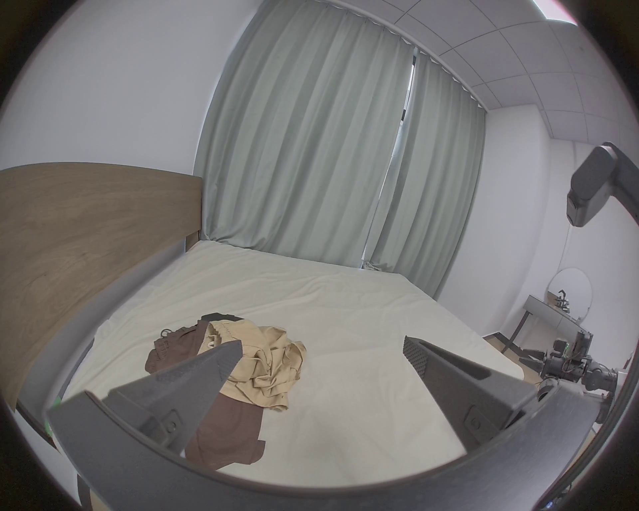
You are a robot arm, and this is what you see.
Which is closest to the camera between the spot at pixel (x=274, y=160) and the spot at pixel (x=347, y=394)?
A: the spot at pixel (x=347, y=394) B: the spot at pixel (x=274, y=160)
A

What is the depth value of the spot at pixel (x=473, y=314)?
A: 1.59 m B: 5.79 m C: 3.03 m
A

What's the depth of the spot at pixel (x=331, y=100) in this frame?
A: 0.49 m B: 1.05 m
B

